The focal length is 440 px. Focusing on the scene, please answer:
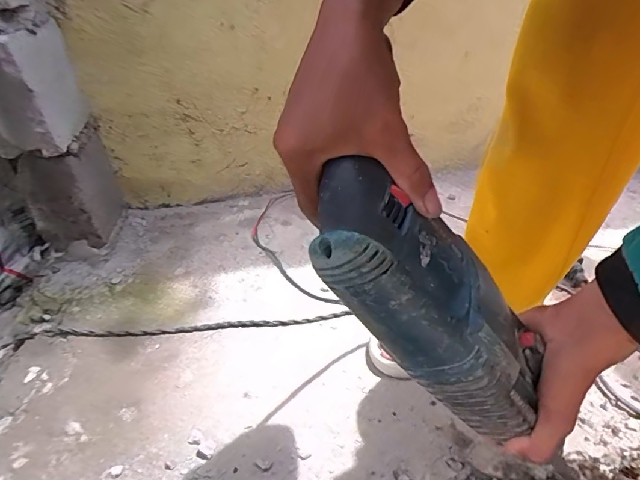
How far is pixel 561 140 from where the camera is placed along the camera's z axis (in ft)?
1.437

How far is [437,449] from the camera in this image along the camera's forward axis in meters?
0.561

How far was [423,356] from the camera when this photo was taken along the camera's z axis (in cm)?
28.5

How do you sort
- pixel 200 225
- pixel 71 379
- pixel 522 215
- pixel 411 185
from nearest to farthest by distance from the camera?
pixel 411 185
pixel 522 215
pixel 71 379
pixel 200 225

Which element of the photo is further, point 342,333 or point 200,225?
point 200,225

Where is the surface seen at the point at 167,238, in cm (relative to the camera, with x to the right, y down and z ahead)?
(-33.5, -0.3, 97.9)

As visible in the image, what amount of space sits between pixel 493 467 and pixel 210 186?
2.728 feet

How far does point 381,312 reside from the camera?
0.264m

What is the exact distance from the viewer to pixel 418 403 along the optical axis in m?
0.616

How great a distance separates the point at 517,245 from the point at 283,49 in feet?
2.095

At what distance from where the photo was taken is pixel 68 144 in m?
0.799

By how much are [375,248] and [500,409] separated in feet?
0.572

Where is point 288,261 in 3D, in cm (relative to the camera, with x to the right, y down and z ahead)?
(-6.3, 4.3, 88.2)

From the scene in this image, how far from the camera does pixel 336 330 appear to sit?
734 millimetres

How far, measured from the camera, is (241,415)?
0.612 metres

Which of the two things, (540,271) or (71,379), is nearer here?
(540,271)

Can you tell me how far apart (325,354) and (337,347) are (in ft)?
0.078

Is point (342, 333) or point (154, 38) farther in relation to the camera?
point (154, 38)

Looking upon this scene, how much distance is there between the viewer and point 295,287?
32.50 inches

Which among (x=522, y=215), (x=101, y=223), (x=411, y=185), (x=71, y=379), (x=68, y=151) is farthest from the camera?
(x=101, y=223)

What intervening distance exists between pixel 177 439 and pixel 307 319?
0.868 ft

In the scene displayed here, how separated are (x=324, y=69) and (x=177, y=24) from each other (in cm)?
74.6

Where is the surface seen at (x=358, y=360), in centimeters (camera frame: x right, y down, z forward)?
(6.0, 18.7, 67.9)
